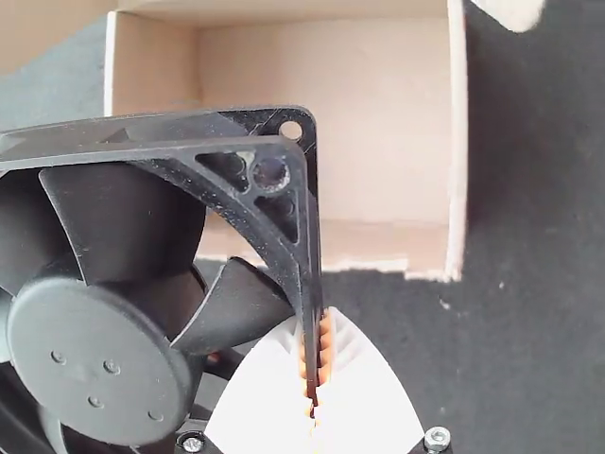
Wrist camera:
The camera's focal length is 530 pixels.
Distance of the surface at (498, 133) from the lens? 0.274 metres, roughly.
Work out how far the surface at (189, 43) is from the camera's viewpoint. It's roughly 0.305 metres from the lens.
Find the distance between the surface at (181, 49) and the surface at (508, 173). Around 0.210 metres, point to point.
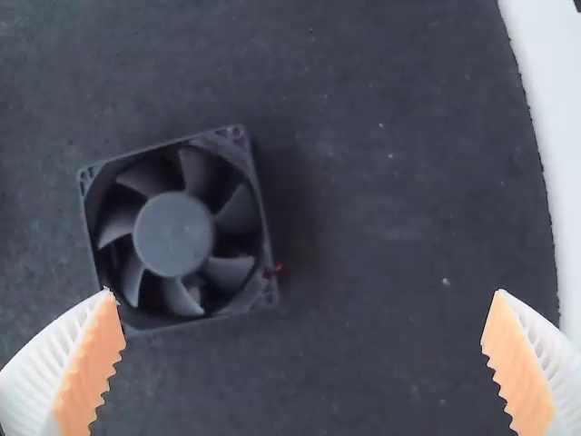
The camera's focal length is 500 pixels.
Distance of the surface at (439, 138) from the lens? 0.276 metres, roughly.
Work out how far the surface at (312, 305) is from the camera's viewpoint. It's roughly 0.278 metres from the lens.
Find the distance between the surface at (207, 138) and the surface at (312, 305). Around 0.109 metres, point to point.
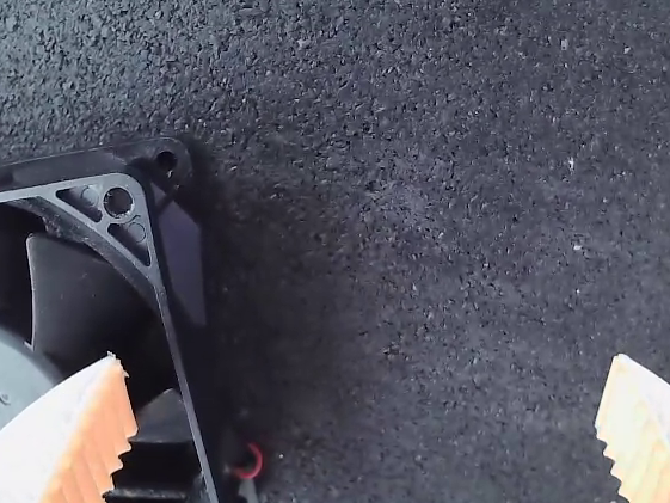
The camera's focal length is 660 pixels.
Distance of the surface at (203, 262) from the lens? 0.132 metres, roughly.
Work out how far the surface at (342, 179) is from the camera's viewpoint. It's roughly 0.126 metres from the lens.
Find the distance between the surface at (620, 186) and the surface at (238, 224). Around 0.078 metres, point to point.
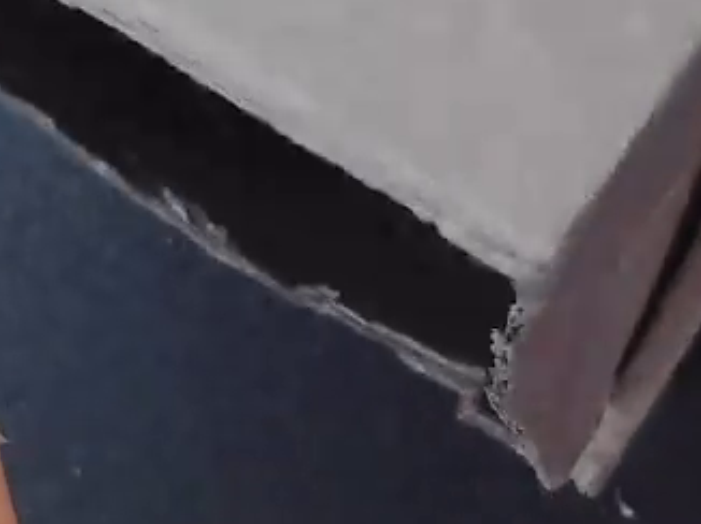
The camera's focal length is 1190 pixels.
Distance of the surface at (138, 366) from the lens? 0.297 metres, roughly.
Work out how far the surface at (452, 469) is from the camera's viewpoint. It's roughly 0.268 metres from the lens.
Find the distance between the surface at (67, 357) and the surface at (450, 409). Around 0.106 metres, point to point.
